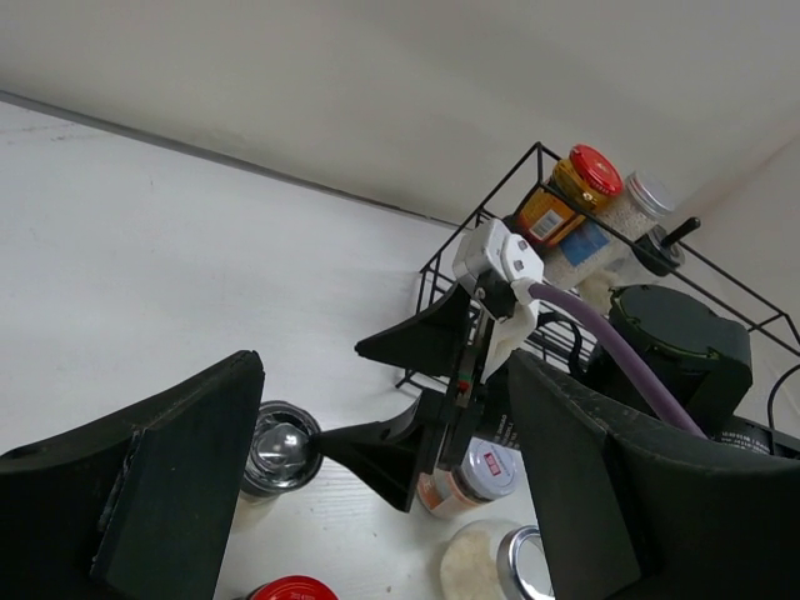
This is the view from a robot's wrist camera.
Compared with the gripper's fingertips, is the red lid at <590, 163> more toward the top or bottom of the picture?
The red lid at <590, 163> is nearer the top of the picture than the gripper's fingertips.

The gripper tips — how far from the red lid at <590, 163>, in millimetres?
Around 409mm, I'd say.

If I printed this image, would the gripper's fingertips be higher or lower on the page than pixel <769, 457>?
In the image, the gripper's fingertips appear higher than pixel <769, 457>.

